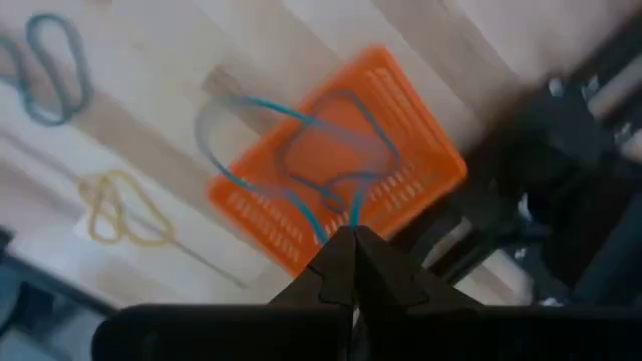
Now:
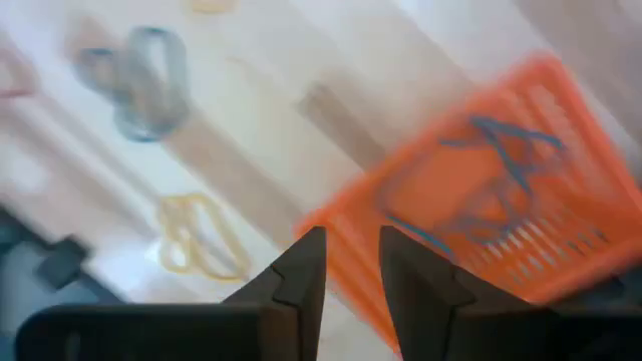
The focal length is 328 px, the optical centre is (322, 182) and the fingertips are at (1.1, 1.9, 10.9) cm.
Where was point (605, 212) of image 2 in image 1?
[442, 158]
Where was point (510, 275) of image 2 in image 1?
[387, 208]
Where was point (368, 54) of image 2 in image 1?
[252, 39]
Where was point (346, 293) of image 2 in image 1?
[260, 244]
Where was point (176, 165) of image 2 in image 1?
[90, 145]
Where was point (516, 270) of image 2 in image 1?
[391, 203]
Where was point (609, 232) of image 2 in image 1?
[443, 171]
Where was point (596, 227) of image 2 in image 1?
[436, 168]
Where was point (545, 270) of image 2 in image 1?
[409, 200]
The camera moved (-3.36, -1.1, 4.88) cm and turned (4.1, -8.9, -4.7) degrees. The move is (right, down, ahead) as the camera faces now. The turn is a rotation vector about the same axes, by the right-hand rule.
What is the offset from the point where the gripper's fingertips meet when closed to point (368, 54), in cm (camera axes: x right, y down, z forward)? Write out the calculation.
In image 1: (252, 39)
Lens distortion: small
Without the rotation = (252, 39) rotated by (-4.1, 8.9, 4.7) degrees = (316, 65)
Shift in x = 316 - 368 = -52 px
Pixels from centre = 316 - 322 = -6 px
Depth = (focal length × move right - pixels from centre × move ahead) / shift = (328 × (-3.36) - (-6) × 4.88) / (-52) = (-1102.08 - (-29.28)) / (-52) = -1072.8 / (-52) = 20.6 cm
Right of the camera = (x - centre x) × depth / focal length = (368 - 322) × 20.6 / 328 = 2.9 cm
Down from the camera = (y - centre y) × depth / focal length = (54 - 182) × 20.6 / 328 = -8.0 cm
Offset = (right, down, depth) - fingertips = (2.9, -8.0, 20.6) - (1.1, 1.9, 10.9) = (1.8, -9.9, 9.7) cm
Between the fingers? no
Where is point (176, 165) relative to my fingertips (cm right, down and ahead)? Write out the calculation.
In image 1: (90, 145)
Lens distortion: small, but the point shifts too little to triangulate reliably
Estimated depth ≈ 24.4 cm
Right of the camera ≈ -11.0 cm
Down from the camera ≈ -1.2 cm
Offset = (right, down, depth) - fingertips = (-11.0, -1.2, 24.4) - (1.1, 1.9, 10.9) = (-12.1, -3.1, 13.5) cm
Between the fingers? no
